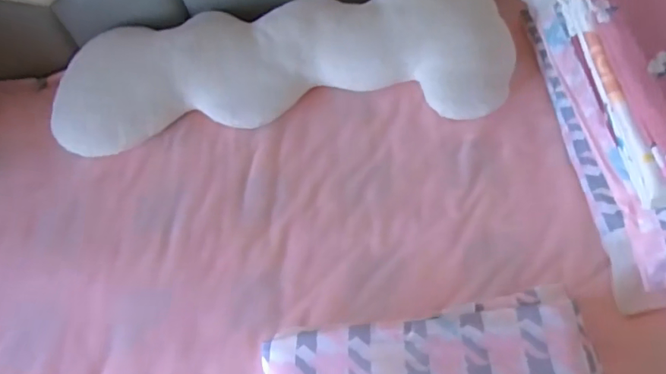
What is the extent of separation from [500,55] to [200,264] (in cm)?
66.0

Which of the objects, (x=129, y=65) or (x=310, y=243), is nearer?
(x=310, y=243)

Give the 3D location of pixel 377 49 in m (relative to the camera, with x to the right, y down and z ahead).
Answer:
(0.087, -0.266, 0.963)

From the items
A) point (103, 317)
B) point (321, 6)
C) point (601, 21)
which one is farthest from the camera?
point (321, 6)

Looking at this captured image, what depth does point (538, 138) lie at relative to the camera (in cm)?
93.2

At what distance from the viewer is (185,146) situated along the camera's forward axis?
1030 millimetres

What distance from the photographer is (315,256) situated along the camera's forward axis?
0.894m

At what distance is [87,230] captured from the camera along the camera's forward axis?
37.78 inches

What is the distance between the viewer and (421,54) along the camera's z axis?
0.942m

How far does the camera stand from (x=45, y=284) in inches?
36.26

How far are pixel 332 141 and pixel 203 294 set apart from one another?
0.384 meters

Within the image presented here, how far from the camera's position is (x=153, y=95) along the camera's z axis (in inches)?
40.26

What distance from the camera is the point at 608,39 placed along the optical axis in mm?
752

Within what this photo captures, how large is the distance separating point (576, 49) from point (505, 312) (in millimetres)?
468

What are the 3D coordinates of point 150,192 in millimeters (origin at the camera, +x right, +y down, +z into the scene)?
(-353, 9, 992)

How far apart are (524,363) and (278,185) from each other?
0.520 meters

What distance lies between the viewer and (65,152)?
39.99 inches

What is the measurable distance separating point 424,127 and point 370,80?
137mm

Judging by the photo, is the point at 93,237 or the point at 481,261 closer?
the point at 481,261

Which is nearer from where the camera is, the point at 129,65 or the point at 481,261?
the point at 481,261

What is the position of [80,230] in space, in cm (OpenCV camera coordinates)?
(-47.3, 8.0, 96.2)

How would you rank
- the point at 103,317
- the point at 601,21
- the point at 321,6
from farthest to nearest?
the point at 321,6
the point at 103,317
the point at 601,21

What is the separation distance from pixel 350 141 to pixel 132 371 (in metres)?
0.561
